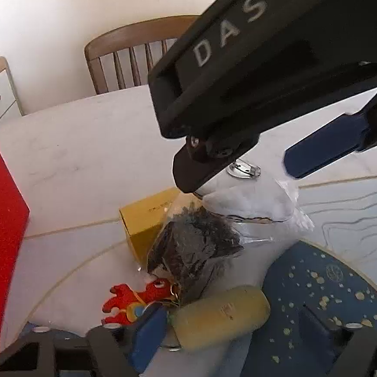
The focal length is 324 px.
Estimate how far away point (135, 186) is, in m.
0.272
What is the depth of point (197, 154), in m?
0.110
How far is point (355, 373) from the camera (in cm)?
7.1
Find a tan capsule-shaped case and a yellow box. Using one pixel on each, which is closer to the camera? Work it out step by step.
Tan capsule-shaped case: at (224, 316), depth ~ 16.1 cm
Yellow box: at (146, 225), depth ~ 18.9 cm
Compare the depths: 16.1 < 18.9
Answer: tan capsule-shaped case
